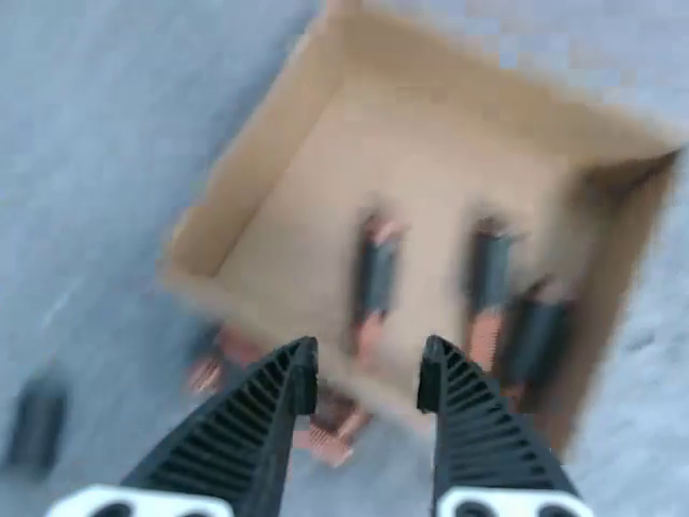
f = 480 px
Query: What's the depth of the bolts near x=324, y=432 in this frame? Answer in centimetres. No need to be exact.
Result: 20
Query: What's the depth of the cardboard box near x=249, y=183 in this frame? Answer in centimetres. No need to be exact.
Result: 21
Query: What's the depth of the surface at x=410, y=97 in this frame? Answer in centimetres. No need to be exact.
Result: 25
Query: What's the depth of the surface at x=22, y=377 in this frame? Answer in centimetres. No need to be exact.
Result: 21
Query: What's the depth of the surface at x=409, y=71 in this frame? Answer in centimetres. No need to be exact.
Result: 23
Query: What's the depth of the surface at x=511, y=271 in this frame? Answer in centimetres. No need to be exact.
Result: 22
